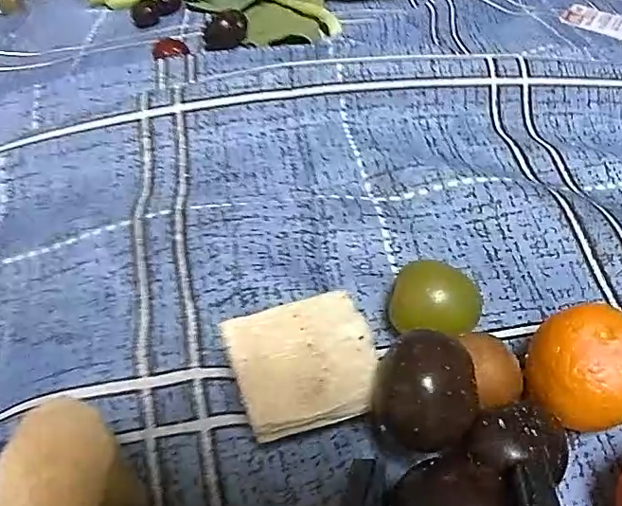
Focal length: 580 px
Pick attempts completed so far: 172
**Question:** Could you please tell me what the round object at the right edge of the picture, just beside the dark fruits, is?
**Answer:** It is an orange citrus fruit, such as a mandarin.

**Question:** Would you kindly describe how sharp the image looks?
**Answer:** Somewhat soft and grainy

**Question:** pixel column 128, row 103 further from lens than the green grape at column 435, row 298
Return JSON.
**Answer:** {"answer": true}

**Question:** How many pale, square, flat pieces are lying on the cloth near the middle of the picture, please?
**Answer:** Just one

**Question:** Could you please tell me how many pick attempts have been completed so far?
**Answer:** 172 pick attempts

